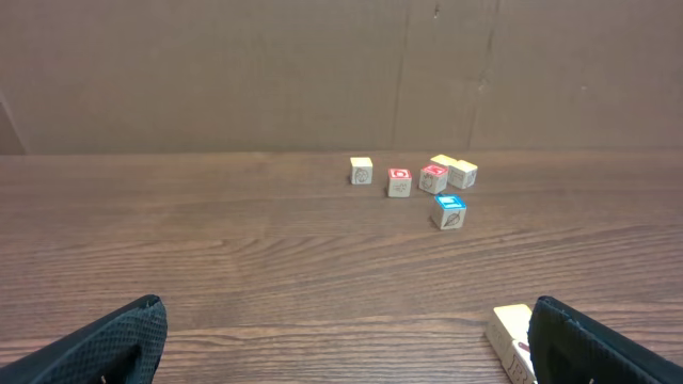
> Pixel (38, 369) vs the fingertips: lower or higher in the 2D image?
Pixel (38, 369) is lower in the 2D image.
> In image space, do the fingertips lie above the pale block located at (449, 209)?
No.
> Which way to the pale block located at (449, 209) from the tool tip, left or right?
The pale block located at (449, 209)? right.
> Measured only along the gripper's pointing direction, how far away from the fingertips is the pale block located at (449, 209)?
It's 28.6 cm.
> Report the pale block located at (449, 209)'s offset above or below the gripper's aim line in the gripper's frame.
The gripper should go 12.4 cm down.
